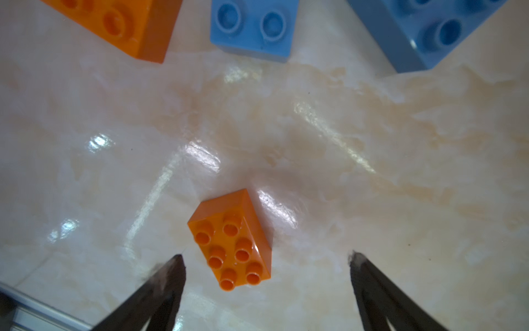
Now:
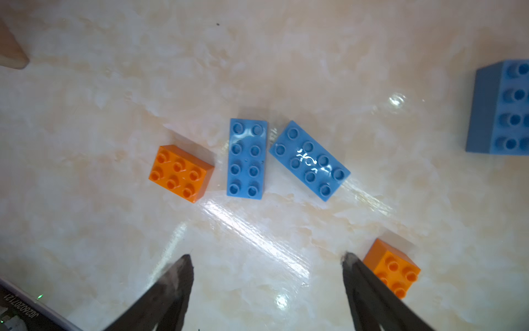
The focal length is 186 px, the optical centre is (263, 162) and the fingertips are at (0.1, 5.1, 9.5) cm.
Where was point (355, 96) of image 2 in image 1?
out of view
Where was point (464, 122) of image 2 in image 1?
out of view
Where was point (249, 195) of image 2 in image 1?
[266, 37]
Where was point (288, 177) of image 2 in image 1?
[341, 27]
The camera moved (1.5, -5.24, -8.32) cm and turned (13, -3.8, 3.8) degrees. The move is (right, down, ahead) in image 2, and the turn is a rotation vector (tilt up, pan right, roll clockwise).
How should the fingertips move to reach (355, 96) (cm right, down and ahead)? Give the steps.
In image 1: out of view, so can't triangulate
Estimated depth ~ 16.4 cm
Right of the camera ~ 8.1 cm
Down from the camera ~ -5.5 cm
From the fingertips = (right, down, depth) - fingertips = (8.1, -5.5, 16.4) - (0.1, 5.1, 9.5) = (8.0, -10.6, 6.9) cm
If I closed now, would that point be between the fingertips? no
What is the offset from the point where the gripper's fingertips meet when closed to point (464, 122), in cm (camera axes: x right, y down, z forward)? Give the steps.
In image 1: out of view, so can't triangulate
Estimated depth ~ 15.8 cm
Right of the camera ~ 17.2 cm
Down from the camera ~ -3.2 cm
From the fingertips = (right, down, depth) - fingertips = (17.2, -3.2, 15.8) - (0.1, 5.1, 9.5) = (17.1, -8.3, 6.3) cm
If I closed now, would that point be between the fingertips? no
